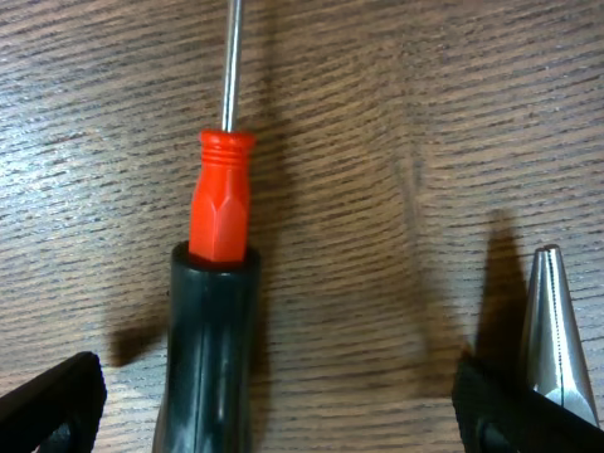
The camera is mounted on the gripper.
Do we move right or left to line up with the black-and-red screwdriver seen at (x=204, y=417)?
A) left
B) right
A)
